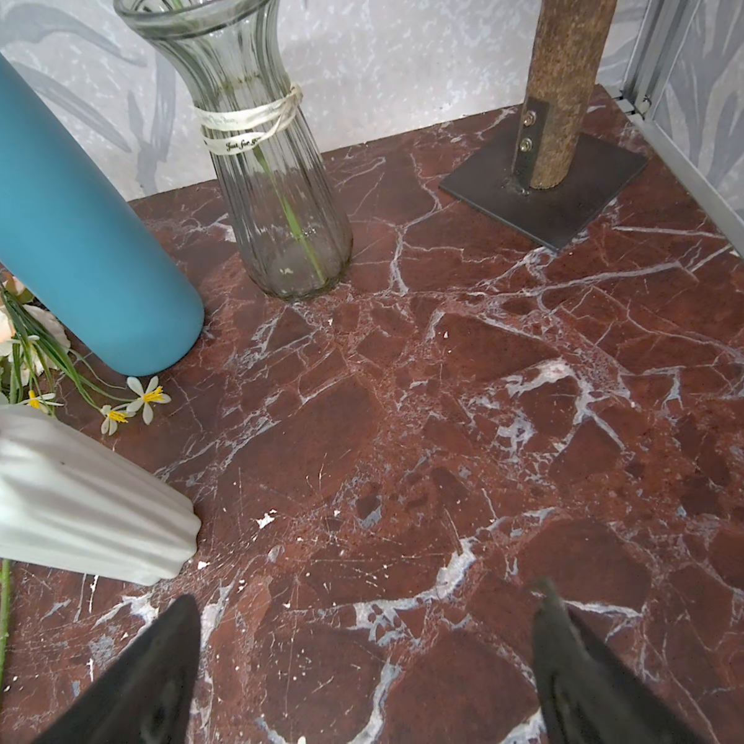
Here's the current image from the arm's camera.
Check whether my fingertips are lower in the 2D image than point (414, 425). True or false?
true
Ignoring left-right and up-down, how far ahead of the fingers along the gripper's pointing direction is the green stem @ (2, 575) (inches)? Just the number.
5.7
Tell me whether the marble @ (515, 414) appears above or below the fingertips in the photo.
above
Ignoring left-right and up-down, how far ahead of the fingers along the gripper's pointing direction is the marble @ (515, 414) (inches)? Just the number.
8.0
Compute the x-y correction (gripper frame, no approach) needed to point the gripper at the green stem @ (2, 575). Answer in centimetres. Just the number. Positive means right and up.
-26.3, -16.8
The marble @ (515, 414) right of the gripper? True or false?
true
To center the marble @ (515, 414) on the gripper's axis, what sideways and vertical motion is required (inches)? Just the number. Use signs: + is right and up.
4.4, -2.9
